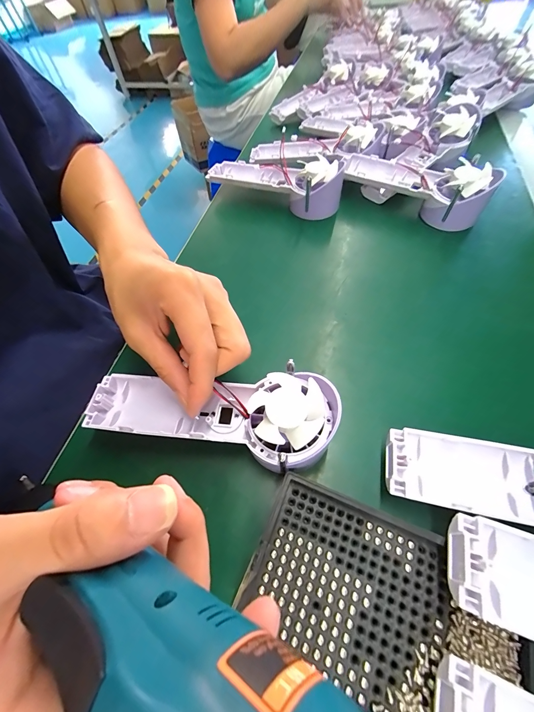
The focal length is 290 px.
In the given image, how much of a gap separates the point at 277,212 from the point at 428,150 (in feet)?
0.714

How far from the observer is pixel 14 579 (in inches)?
3.43

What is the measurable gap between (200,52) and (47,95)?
80.9 centimetres

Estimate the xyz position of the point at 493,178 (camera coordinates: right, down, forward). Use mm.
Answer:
(233, -183, 293)

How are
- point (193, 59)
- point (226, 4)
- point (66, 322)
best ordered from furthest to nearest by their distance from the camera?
1. point (193, 59)
2. point (226, 4)
3. point (66, 322)

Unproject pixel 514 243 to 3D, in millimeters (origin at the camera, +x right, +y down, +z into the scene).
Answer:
(270, -123, 311)

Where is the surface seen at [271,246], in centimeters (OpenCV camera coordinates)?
(0.6, -14.5, 37.8)

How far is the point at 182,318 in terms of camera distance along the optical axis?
0.564 feet

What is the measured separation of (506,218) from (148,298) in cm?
41.1

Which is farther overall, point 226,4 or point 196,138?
point 196,138

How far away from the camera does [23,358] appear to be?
0.874ft

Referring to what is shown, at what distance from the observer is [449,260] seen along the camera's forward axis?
0.314 metres

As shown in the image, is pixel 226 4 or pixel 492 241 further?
pixel 226 4

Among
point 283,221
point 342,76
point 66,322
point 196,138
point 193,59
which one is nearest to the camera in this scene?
point 66,322

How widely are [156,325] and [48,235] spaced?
0.206 metres

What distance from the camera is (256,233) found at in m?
0.380

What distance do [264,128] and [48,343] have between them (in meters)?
0.519

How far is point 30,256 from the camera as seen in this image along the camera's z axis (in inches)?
10.42

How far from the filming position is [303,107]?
1.551ft

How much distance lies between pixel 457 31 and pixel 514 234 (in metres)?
0.624

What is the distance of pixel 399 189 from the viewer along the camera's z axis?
331mm

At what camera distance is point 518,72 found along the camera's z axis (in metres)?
0.491

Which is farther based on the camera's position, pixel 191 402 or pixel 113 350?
pixel 113 350
